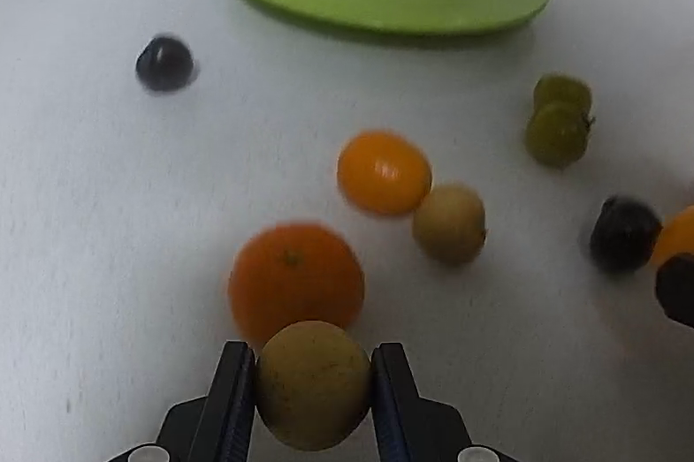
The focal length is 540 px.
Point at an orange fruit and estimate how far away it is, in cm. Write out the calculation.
Position in the image: (296, 273)
Edge pixels: (228, 294), (359, 266)
Size in pixels = √((359 − 228)² + (294 − 266)²) = 134 px
Physical size ≈ 3.9 cm
Distance from the camera = focal length × physical size ÷ size in pixels = 540 × 3.9 ÷ 134 = 15.7 cm
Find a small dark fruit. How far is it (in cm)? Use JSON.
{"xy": [625, 232], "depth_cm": 17.6}
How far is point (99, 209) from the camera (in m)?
0.208
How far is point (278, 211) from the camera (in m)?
0.208
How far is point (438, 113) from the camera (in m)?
0.250
